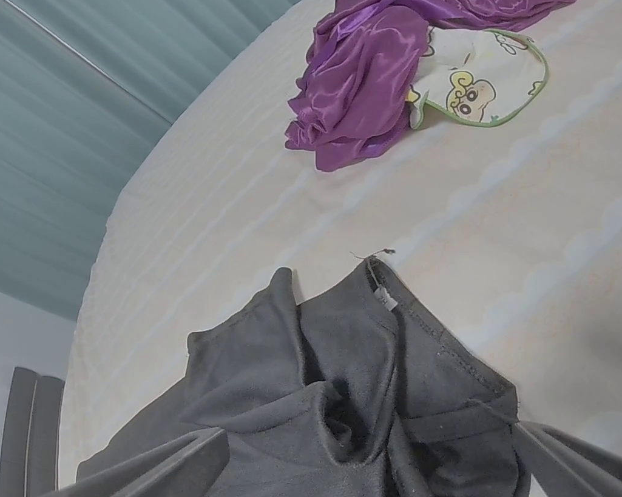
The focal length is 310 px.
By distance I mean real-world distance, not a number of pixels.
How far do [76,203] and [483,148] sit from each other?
6.669 feet

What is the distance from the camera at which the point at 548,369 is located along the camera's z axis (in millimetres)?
113

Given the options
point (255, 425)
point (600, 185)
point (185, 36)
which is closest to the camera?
point (600, 185)

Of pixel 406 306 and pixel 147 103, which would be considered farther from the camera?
pixel 147 103

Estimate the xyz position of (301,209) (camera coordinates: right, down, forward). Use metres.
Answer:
(-0.009, -0.037, 0.301)

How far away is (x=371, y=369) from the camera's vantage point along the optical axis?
165 mm

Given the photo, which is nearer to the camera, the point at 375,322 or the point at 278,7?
the point at 375,322

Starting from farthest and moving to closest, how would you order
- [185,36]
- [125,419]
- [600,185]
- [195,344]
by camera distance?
[185,36] → [125,419] → [195,344] → [600,185]

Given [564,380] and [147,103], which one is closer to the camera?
[564,380]

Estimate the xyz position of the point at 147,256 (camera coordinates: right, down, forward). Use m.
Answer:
(-0.307, 0.012, 0.570)

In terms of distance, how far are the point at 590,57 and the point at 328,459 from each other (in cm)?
34.0

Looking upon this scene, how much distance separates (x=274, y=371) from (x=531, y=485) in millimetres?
170

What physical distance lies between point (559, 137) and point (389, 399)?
0.195 metres

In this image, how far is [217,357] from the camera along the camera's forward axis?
0.266m

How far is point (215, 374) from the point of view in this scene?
256 mm

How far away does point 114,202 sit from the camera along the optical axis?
167.4 cm

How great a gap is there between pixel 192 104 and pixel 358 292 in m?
1.208

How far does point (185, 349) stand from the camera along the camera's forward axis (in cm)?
32.6

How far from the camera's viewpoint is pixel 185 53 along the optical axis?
1.280m

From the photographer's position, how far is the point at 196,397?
0.847 feet

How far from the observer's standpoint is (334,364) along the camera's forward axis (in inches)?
7.27

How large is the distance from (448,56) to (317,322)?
0.735ft

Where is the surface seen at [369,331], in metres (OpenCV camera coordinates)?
(0.034, 0.049, 0.179)
